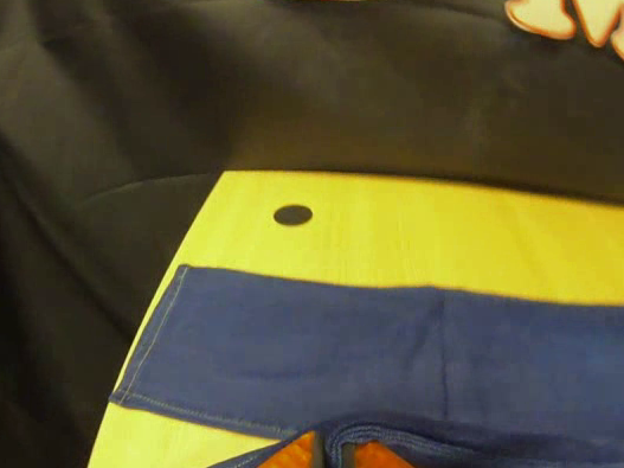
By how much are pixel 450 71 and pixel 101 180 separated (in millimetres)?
577

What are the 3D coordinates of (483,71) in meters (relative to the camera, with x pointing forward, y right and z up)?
(0.433, 0.223, 0.259)

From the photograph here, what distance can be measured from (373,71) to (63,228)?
62.8cm

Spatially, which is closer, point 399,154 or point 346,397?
point 346,397

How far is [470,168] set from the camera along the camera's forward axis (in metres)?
0.52

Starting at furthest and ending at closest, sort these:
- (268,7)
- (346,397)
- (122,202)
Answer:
(122,202), (268,7), (346,397)

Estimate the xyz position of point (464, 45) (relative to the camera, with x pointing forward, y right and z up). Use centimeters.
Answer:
(41.1, 18.9, 28.8)

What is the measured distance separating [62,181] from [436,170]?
0.63 meters

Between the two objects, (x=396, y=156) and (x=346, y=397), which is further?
(x=396, y=156)

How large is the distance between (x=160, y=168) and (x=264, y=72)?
0.23 metres

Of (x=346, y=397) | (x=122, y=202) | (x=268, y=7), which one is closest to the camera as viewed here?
(x=346, y=397)

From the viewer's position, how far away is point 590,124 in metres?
0.45

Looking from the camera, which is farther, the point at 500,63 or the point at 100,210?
the point at 100,210

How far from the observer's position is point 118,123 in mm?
528

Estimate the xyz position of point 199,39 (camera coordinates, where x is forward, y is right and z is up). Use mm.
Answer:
(436, -154, 303)

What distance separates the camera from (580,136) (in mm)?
461

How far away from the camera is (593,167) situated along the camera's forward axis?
1.577ft

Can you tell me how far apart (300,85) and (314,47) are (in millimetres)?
65

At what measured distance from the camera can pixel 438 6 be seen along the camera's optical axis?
375 mm

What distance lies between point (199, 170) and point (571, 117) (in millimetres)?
572

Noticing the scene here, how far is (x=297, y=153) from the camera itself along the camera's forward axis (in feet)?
1.76

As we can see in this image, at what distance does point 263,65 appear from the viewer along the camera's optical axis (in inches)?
18.26

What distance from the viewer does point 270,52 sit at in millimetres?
450
